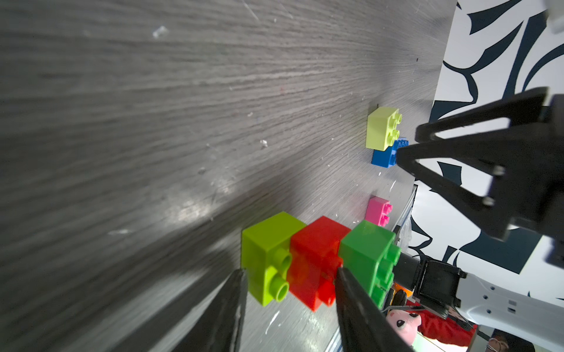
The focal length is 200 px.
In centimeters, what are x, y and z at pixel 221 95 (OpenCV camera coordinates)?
(-2.4, -2.5, 7.2)

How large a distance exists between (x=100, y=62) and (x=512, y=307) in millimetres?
500

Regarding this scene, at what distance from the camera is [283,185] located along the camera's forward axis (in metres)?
0.113

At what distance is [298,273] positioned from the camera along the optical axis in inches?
3.74

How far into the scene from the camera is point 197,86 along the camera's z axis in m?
0.065

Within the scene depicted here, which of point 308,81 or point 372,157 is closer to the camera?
point 308,81

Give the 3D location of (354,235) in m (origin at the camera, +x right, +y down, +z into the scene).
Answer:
(0.035, 0.032, 0.103)

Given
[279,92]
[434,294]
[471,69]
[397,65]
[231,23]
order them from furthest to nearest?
[471,69] > [434,294] > [397,65] > [279,92] > [231,23]

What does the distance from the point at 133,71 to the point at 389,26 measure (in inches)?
7.74

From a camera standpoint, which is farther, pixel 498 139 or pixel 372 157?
pixel 372 157

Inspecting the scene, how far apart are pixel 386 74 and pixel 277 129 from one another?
0.518 feet

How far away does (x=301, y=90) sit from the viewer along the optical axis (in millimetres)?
104

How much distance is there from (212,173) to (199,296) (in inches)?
2.12

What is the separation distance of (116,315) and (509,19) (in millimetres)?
750

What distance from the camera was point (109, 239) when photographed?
0.058 m

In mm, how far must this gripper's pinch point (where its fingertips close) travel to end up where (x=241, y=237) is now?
29

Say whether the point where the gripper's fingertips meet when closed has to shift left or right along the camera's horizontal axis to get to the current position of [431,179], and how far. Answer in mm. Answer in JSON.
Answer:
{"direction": "right", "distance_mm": 107}

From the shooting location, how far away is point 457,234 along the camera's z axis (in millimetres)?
582

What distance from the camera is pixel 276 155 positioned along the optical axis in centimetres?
10.2

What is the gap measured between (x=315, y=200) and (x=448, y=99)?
0.601m

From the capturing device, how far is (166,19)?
5.5cm

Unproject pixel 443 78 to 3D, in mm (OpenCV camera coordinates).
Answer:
(418, -228, 525)

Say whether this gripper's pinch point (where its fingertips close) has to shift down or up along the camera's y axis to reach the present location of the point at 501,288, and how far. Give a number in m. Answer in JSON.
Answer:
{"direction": "down", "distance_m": 0.128}

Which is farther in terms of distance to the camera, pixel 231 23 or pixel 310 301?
pixel 310 301

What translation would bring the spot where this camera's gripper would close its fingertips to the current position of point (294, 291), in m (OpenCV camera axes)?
(0.004, 0.007, 0.003)

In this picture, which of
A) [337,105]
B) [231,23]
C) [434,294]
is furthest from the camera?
[434,294]

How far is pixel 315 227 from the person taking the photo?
105mm
